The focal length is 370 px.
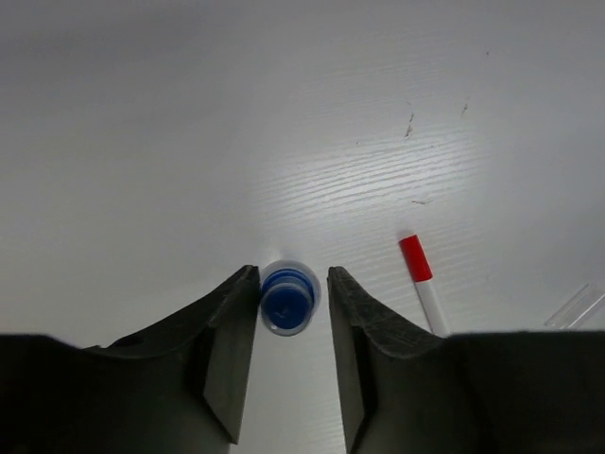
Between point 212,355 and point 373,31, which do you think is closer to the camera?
point 212,355

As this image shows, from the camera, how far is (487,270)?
0.802 feet

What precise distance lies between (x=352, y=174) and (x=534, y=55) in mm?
156

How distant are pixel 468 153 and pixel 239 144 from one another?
154 mm

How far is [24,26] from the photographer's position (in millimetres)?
244

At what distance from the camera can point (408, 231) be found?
0.801 feet

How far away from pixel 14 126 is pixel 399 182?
255 mm

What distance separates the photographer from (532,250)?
247 mm

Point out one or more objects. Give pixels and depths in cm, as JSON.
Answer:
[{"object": "blue cap", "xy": [288, 298], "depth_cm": 14.0}]

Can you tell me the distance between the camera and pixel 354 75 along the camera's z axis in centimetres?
25.0

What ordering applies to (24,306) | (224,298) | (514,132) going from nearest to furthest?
(224,298), (24,306), (514,132)

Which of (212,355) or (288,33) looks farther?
(288,33)

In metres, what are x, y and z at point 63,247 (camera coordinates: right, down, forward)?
(-0.154, 0.009, 0.234)

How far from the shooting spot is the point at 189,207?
23.9cm

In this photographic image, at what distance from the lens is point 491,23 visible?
256 mm

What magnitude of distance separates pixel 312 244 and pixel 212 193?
0.240 ft

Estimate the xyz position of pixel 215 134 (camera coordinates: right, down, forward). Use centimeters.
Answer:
(-5.9, -6.4, 24.3)

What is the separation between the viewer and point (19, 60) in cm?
24.2
